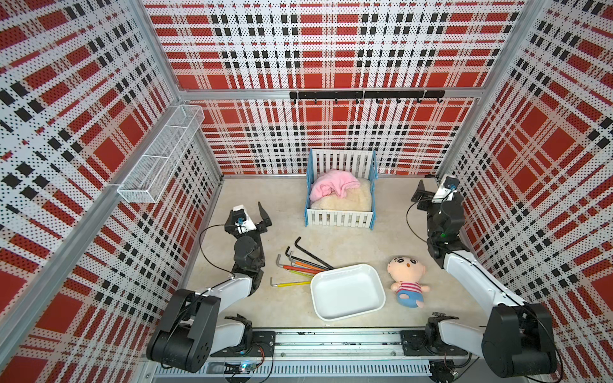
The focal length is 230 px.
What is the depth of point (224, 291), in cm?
52.3
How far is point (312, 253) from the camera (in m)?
0.954
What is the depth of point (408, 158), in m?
1.213
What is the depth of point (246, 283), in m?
0.618
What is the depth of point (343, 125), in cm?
106.8
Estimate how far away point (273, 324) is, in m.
0.798
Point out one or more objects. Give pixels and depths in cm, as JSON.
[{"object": "red hex key", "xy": [278, 256], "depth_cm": 94.2}, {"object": "orange hex key", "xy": [289, 257], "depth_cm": 93.2}, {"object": "small black hex key", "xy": [288, 249], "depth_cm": 96.7}, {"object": "yellow hex key", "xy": [299, 282], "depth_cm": 87.5}, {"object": "blue white toy crib", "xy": [340, 183], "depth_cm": 98.8}, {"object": "pink cloth", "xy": [336, 183], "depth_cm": 98.6}]
